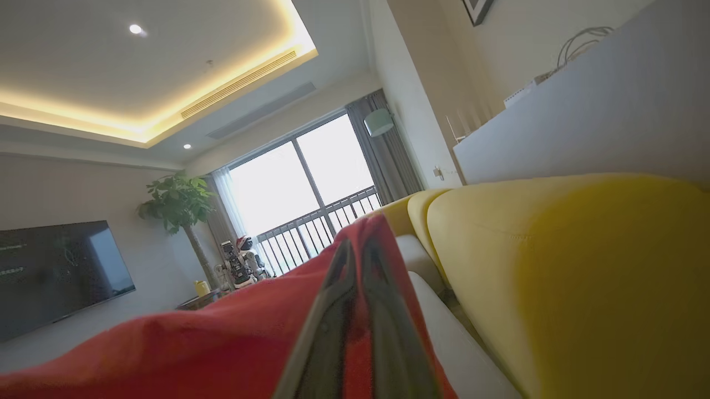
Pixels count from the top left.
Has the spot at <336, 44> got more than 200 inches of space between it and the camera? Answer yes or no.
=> No
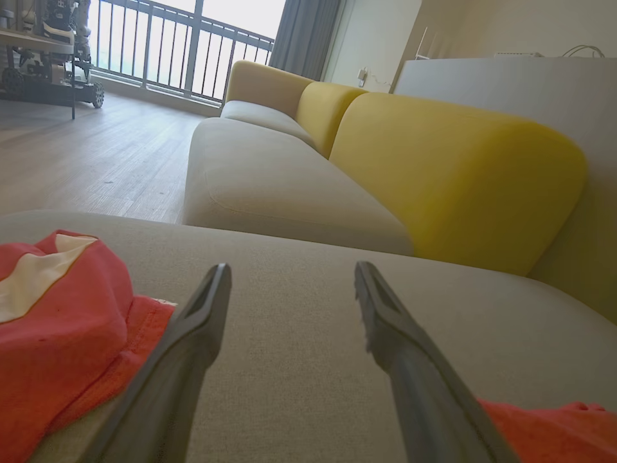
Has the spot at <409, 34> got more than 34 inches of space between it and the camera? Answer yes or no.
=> Yes
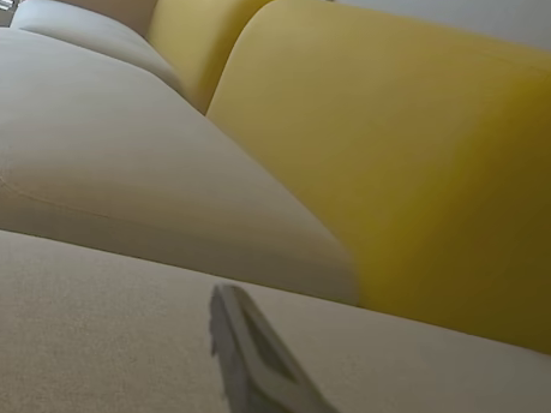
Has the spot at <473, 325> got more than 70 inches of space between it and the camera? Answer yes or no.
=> No
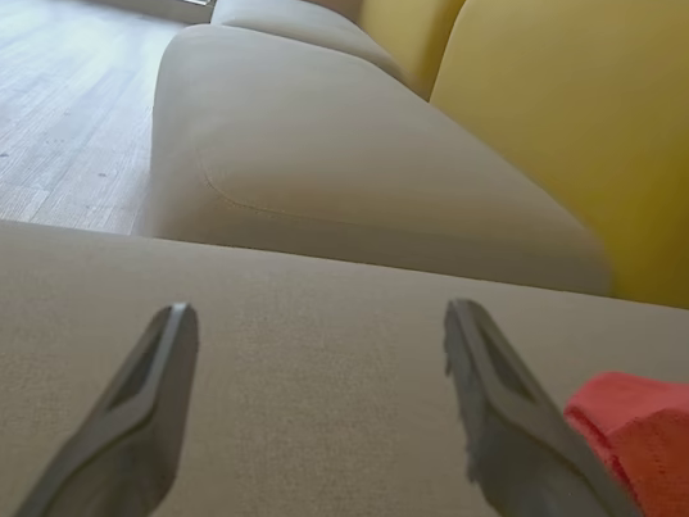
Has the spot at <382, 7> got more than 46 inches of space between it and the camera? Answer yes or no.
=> Yes
